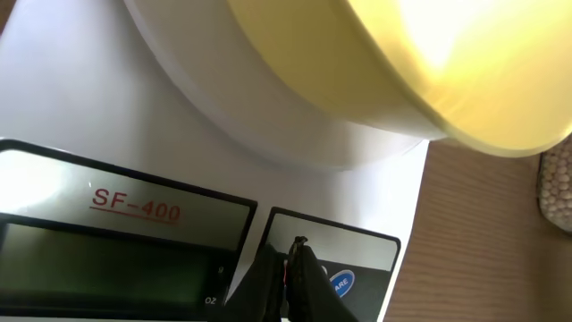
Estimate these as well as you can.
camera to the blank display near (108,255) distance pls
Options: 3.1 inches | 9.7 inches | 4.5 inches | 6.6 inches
3.1 inches
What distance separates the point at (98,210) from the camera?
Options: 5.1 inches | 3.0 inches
3.0 inches
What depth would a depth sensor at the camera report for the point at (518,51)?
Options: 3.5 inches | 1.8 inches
3.5 inches
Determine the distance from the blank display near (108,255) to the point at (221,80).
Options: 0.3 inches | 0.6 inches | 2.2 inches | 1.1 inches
2.2 inches
